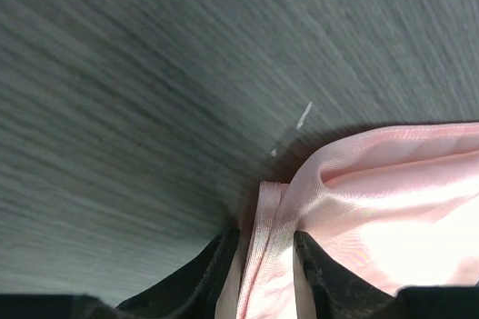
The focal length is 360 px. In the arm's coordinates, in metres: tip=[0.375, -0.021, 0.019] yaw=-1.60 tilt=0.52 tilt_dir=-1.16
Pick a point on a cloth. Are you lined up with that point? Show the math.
Cloth: at (412, 204)
Going straight down, the gripper lands at: (259, 228)
Error right in the picture ≈ 0.086 m
Error up in the picture ≈ -0.014 m (measured parallel to the ground, though from here the point appears above the landing spot)
Picture right, in the arm's axes = (cos(yaw), sin(yaw)) = (cos(-1.60), sin(-1.60)) = (-0.029, -1.000)
Picture up, in the arm's axes = (-sin(yaw), cos(yaw)) = (1.000, -0.029)
Move = error right × picture right + error up × picture up = 0.086 × (-0.029, -1.000) + (-0.014) × (1.000, -0.029) = (-0.016, -0.086) m
New position = tip + move = (0.375, -0.021) + (-0.016, -0.086) = (0.359, -0.107) m
Length of the move = √((-0.016)² + (-0.086)²) = 0.087 m
Lined up (within 0.02 m)? 0.087 ≥ 0.02, so no
